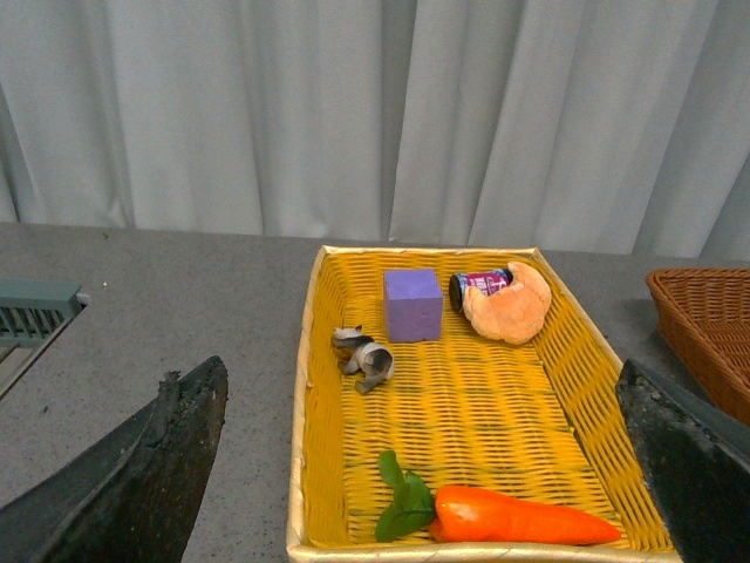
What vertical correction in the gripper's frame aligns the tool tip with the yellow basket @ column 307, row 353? 18.9 cm down
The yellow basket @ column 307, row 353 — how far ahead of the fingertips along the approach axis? 25.0 cm
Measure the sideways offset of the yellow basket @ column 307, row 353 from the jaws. 6.9 cm to the left
